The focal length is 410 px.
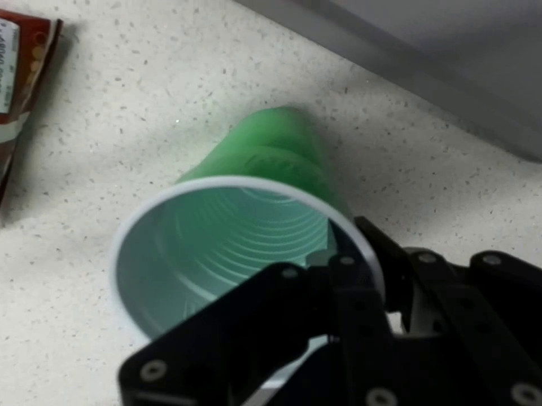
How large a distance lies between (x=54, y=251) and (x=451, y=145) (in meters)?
0.26

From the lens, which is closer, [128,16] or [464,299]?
[464,299]

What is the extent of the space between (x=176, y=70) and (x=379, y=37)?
0.11m

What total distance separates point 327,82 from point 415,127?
61 millimetres

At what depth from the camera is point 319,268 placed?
0.434 feet

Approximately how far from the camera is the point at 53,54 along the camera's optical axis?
0.684 feet

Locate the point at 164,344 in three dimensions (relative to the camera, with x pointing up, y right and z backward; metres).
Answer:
(-0.032, -0.024, -0.094)

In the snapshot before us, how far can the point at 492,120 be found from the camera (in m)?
0.24

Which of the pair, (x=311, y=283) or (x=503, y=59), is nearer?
(x=311, y=283)

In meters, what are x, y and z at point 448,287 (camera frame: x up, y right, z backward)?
(-0.022, 0.046, -0.106)

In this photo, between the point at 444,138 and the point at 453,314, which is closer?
the point at 453,314

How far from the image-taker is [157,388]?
0.08 meters

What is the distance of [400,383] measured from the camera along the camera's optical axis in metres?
0.07

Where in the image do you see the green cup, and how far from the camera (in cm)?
[235,243], 20.0 cm

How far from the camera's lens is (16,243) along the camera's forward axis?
10.24 inches

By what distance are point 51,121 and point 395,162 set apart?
0.20 meters

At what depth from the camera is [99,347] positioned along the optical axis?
309 mm

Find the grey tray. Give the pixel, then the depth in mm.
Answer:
(523, 67), 230 mm

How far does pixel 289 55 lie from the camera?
21.7cm
